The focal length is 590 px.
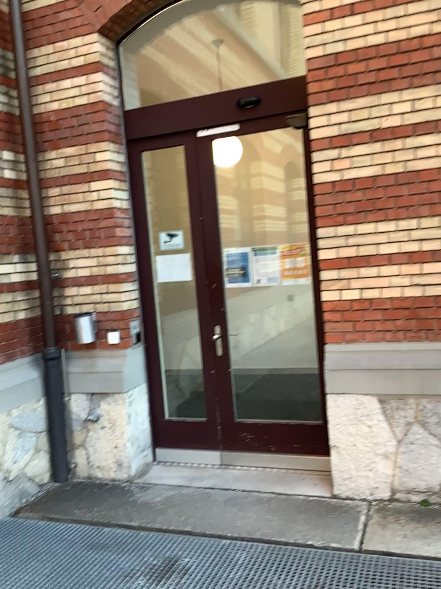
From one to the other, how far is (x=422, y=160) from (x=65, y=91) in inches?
104

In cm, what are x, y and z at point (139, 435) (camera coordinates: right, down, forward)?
(-64, 111, 467)

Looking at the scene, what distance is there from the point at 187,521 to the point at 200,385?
117 centimetres

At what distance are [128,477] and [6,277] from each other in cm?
176

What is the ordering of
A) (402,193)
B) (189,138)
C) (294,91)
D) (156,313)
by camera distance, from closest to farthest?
(402,193), (294,91), (189,138), (156,313)

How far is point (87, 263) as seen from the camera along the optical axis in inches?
176

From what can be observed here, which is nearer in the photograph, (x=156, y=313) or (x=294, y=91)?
(x=294, y=91)

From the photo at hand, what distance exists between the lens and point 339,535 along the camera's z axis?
11.1 feet

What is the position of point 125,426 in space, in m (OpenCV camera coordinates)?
(-0.73, 1.03, 4.56)

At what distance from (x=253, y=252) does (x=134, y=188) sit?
3.55ft

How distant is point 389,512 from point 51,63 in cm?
394

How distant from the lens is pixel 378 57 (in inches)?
143

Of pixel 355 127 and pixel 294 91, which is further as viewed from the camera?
pixel 294 91

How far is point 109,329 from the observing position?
4524mm

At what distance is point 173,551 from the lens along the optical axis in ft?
11.0

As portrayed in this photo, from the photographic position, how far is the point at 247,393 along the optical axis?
449 centimetres

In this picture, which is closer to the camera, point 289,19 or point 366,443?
point 366,443

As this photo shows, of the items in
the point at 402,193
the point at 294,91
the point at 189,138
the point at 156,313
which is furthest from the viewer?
the point at 156,313

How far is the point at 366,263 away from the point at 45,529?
2.67m

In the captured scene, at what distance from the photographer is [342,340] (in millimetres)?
3876

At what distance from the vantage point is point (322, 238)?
386cm

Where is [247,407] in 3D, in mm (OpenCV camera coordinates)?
(209, 864, 4510)

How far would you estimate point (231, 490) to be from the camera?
4.07 meters
